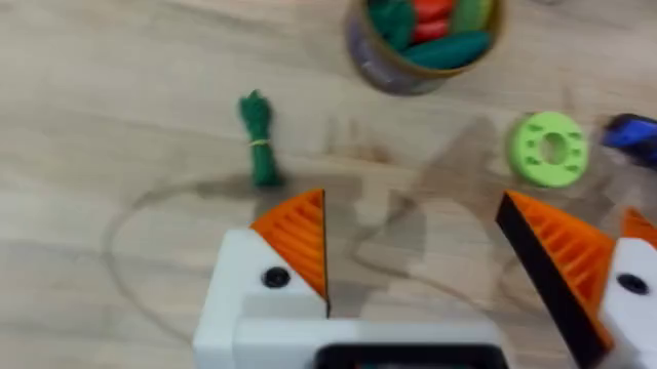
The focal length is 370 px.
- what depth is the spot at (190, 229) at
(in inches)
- Close to 15.2 inches.
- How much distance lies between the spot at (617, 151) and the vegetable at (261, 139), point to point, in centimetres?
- 43.6 centimetres
